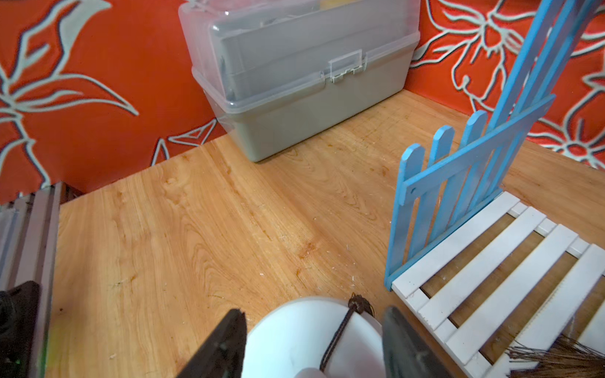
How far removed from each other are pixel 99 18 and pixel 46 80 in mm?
124

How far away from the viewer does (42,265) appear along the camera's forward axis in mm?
362

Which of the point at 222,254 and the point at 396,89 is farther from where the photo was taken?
the point at 396,89

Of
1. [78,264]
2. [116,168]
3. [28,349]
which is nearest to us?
[28,349]

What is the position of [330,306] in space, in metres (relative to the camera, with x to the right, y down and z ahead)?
(0.019, 0.070, 0.161)

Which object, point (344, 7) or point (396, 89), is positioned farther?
point (396, 89)

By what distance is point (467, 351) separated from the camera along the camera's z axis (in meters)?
0.219

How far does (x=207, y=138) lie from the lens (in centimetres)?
59.9

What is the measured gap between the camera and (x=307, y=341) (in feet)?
0.487

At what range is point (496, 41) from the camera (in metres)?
0.432

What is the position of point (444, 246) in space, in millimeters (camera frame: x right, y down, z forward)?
(169, 63, 289)

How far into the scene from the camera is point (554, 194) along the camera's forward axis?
0.339m

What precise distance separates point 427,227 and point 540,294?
5.54 inches

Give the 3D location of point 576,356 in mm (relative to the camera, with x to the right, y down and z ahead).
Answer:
(233, 133, 205)

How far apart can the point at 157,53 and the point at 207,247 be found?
35.5 cm

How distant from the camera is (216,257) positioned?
33.7 centimetres

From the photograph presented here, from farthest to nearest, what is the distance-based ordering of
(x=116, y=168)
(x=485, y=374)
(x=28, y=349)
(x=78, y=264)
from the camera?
(x=116, y=168)
(x=78, y=264)
(x=28, y=349)
(x=485, y=374)

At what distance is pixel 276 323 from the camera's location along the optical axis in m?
0.157

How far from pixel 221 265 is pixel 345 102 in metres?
0.357

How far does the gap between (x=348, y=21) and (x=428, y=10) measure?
0.235m

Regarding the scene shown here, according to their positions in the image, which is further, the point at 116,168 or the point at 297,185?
the point at 116,168

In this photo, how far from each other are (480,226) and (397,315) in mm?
286

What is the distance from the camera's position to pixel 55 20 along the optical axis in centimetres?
37.5
